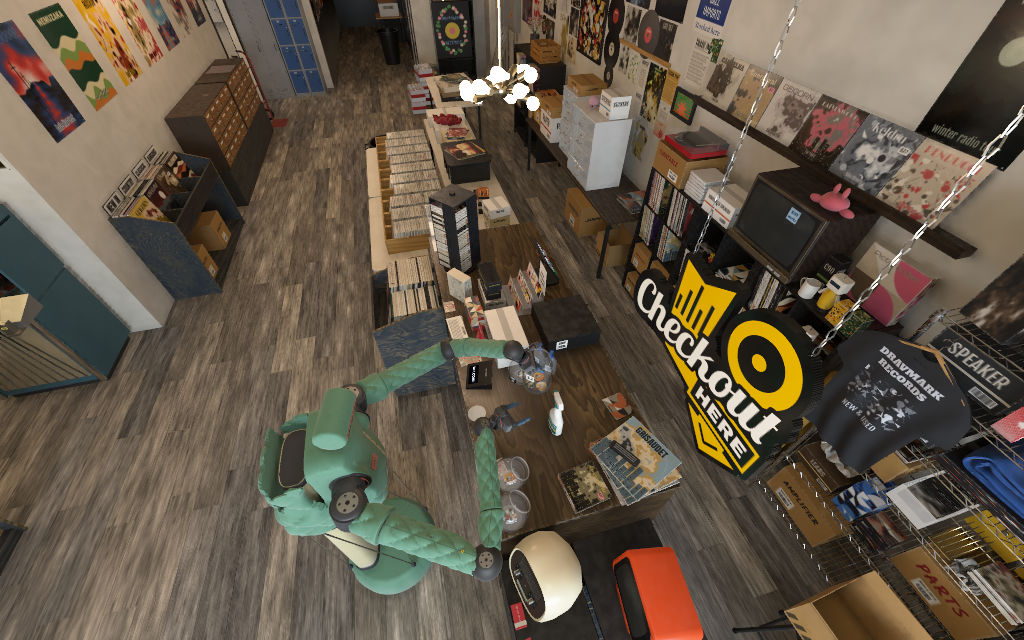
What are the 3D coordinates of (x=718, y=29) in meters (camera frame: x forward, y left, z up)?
(2.970, -1.530, 2.152)

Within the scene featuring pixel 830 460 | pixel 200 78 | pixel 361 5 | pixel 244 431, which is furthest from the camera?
pixel 361 5

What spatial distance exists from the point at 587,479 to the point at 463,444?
1.429m

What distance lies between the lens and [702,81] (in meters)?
3.219

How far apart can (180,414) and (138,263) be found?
1633 mm

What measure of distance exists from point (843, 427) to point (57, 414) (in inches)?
219.46

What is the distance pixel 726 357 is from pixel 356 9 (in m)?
16.691

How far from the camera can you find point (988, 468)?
162.2 cm

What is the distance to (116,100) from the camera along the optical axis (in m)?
3.953

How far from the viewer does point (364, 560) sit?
2247mm

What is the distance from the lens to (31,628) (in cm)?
233.4

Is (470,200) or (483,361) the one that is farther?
(470,200)

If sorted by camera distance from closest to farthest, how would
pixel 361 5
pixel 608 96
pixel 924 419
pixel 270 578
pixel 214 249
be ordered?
1. pixel 924 419
2. pixel 270 578
3. pixel 608 96
4. pixel 214 249
5. pixel 361 5

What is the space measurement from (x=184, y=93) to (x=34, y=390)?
13.312 ft

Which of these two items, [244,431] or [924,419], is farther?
[244,431]

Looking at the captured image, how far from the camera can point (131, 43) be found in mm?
4367

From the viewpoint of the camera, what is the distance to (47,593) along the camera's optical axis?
245.2 cm

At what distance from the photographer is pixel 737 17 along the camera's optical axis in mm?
2798

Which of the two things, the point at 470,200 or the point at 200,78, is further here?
the point at 200,78

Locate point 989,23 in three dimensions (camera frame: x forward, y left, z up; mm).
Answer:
(1648, -1963, 1219)

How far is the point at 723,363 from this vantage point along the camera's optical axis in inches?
39.23

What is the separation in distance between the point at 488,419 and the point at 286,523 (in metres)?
0.888

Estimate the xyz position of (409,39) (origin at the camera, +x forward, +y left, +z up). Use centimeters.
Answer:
(1034.8, 264.5, 723.9)
